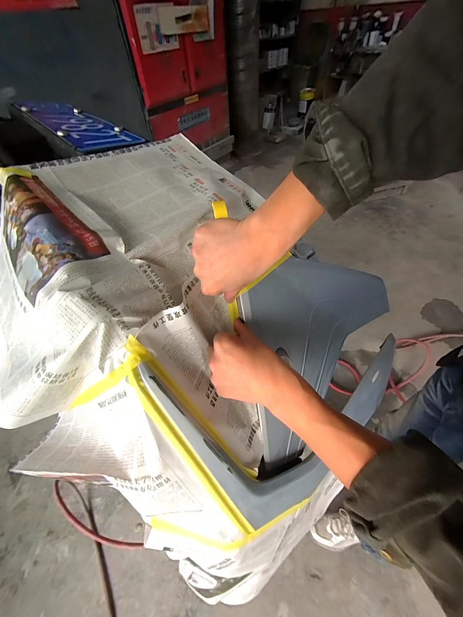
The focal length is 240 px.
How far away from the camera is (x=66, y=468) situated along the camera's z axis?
1.141ft

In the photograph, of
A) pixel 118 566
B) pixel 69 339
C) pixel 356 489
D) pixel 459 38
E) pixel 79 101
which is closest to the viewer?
pixel 459 38

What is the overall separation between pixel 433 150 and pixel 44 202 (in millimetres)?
448

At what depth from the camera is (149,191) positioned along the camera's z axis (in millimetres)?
414

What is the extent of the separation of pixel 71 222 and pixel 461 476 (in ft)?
1.664

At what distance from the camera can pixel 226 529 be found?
324 mm

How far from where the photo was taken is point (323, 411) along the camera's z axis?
0.826 feet

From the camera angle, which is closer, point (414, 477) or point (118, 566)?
point (414, 477)

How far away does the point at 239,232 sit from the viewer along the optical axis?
26.5cm

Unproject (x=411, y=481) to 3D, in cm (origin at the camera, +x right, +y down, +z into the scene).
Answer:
(14.9, 14.3, 20.2)

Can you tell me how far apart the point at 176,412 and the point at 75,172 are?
0.419 m

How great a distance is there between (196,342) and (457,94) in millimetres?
327

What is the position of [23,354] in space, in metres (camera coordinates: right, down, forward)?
(-0.259, 0.057, 0.304)

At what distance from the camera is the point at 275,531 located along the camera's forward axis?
1.328 ft

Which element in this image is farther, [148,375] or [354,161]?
[148,375]

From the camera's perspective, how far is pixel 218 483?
0.298m

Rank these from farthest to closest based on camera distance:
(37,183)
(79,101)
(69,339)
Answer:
(79,101), (37,183), (69,339)

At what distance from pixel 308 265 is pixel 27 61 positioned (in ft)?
7.075

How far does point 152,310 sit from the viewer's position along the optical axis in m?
0.307

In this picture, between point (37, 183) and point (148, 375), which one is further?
point (37, 183)

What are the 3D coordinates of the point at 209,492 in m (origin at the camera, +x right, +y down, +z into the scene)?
(-0.027, 0.220, 0.292)

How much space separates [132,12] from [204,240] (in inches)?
91.62

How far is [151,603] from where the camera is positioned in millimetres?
859
